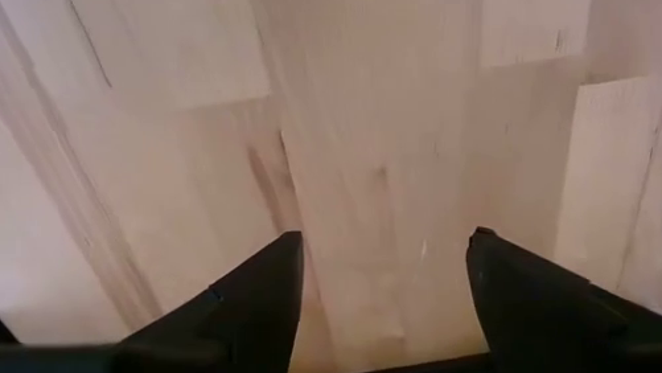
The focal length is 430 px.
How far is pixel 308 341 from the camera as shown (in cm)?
28.2

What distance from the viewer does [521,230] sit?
242mm

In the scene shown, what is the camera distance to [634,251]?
25.2 cm

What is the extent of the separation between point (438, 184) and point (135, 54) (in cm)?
15.4

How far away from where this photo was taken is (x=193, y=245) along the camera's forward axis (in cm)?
23.5

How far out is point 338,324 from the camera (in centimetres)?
27.4

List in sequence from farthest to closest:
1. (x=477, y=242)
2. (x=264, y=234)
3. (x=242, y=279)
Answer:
(x=264, y=234)
(x=477, y=242)
(x=242, y=279)

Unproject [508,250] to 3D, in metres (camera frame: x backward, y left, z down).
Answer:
(-0.089, -0.038, 0.014)

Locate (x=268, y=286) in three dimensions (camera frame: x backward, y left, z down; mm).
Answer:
(-74, 11, 17)

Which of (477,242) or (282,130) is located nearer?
(477,242)

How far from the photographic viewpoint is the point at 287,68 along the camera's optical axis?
185 mm

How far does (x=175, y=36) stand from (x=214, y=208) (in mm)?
86

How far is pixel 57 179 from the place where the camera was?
0.690 ft

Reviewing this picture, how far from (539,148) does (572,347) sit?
0.17m

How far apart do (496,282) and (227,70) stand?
0.14 m

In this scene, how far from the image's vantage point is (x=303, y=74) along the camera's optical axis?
18.7 centimetres

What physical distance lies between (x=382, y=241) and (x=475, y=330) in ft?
0.34

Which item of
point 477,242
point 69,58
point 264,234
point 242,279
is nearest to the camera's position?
point 242,279

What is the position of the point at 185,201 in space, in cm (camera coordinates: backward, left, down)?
(-22.0, 7.3, 0.8)

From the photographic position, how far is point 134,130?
19.8cm

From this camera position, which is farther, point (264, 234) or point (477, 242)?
point (264, 234)

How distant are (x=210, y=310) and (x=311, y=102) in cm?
14.1

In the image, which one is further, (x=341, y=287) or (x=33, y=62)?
(x=341, y=287)
